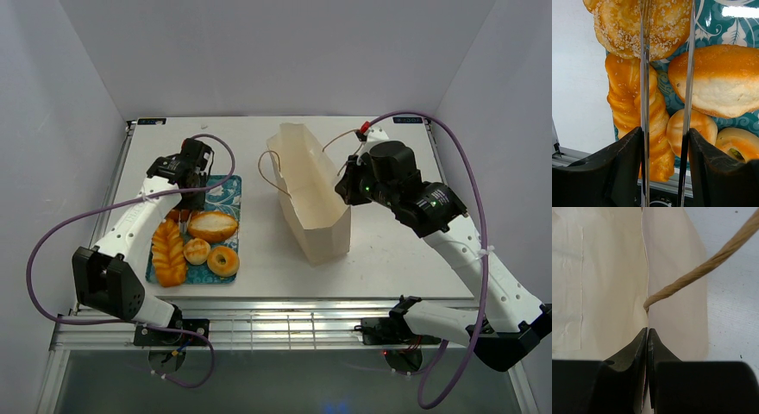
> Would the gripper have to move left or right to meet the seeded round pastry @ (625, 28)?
Left.
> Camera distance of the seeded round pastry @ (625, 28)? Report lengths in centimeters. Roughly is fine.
19 cm.
